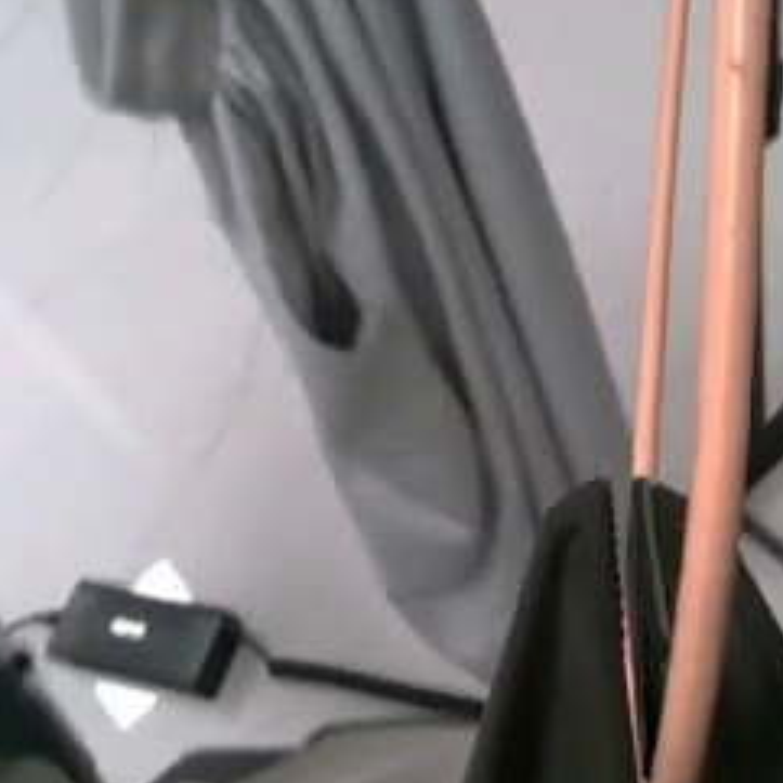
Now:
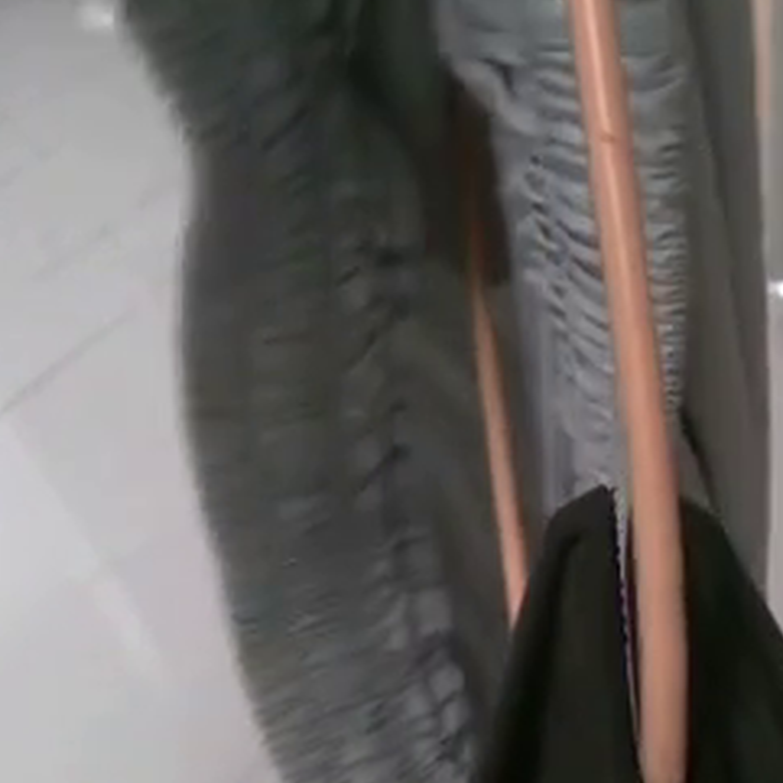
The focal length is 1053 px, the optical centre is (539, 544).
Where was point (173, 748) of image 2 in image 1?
[134, 442]
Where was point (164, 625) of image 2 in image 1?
[103, 336]
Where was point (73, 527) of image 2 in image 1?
out of view
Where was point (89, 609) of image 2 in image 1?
[30, 332]
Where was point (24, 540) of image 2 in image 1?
out of view
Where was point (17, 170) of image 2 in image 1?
out of view
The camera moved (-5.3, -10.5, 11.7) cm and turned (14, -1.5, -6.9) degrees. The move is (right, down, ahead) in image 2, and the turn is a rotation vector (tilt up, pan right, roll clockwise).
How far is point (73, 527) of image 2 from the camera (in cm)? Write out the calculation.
Match in image 1: out of view, so can't triangulate
Depth ≈ 155.4 cm
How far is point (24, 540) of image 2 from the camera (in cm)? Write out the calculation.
Match in image 1: out of view, so can't triangulate
Depth ≈ 154.4 cm
